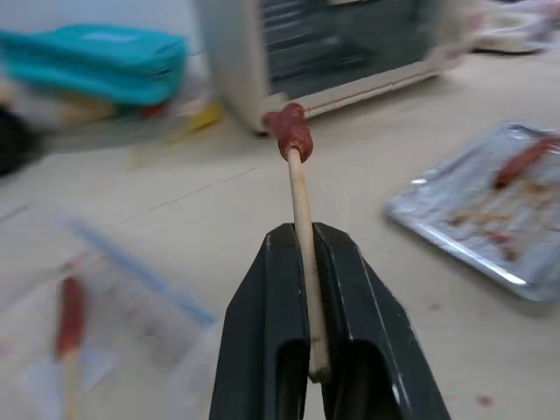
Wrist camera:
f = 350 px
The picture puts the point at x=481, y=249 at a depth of 266 mm.
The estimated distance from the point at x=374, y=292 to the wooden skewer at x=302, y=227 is 30 mm.
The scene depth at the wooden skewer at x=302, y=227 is 92 mm.
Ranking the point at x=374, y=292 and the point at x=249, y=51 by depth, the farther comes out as the point at x=249, y=51.
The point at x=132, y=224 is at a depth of 334 mm.
